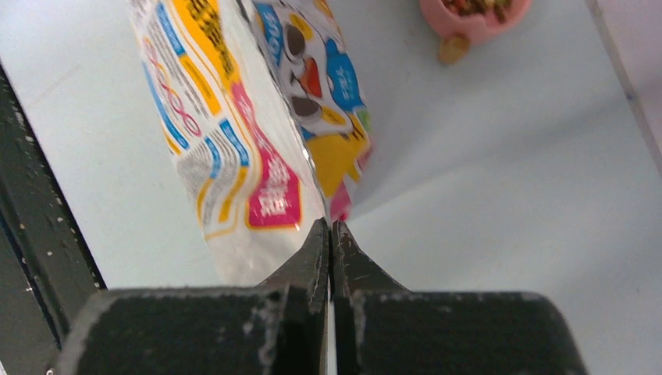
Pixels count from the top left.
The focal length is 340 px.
- In this picture, how far from the camera is the spot at x=233, y=348, in meters? Number only.
= 0.031
- the depth at the spot at x=112, y=149, in meters? Number only.
= 0.381
- between the spot at x=93, y=70 and the spot at x=592, y=155 which is further from camera
= spot at x=592, y=155
- Give me the depth of the spot at x=240, y=255. Report lengths in meters. Number only.
= 0.177
- Straight-line distance, the spot at x=240, y=255 to the spot at x=93, y=70, in meters? Number only.
= 0.349
